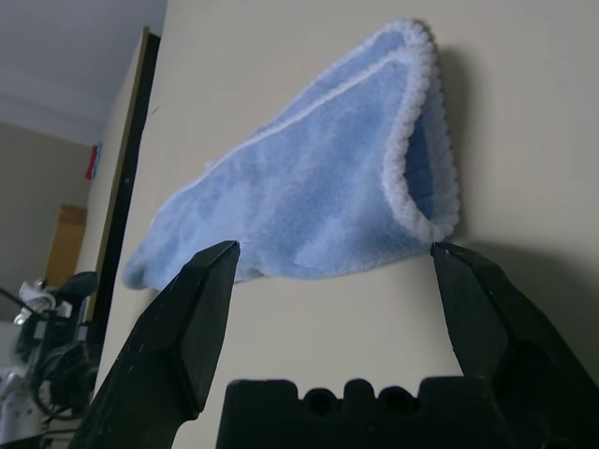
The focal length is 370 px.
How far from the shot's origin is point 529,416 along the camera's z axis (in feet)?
0.24

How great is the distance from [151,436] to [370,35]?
0.687 ft

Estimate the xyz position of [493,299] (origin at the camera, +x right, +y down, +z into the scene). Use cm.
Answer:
(4.7, 1.8, 8.6)

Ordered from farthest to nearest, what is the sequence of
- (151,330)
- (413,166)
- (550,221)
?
(413,166)
(550,221)
(151,330)

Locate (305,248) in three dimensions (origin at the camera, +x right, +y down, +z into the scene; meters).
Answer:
(0.006, 0.013, 0.196)

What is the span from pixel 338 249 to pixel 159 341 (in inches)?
4.34

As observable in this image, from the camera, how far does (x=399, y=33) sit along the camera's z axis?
173 millimetres

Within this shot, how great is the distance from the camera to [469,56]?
146mm

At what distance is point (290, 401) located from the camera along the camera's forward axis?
0.203 feet

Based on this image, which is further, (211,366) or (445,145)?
(445,145)

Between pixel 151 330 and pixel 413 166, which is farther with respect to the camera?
pixel 413 166

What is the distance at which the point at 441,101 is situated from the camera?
15.0 centimetres

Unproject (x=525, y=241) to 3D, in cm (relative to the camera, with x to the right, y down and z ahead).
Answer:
(7.3, 0.6, 11.5)

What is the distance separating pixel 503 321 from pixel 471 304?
17 millimetres

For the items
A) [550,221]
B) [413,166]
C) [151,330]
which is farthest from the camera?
[413,166]

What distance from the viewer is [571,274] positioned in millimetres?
103

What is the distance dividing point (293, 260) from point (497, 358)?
0.13m

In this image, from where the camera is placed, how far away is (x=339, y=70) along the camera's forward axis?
0.665 ft

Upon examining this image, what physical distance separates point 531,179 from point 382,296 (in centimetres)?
7.1

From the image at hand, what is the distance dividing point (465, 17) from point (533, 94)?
5.3cm

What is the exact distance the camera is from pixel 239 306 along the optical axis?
0.861ft

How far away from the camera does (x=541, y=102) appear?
0.12m
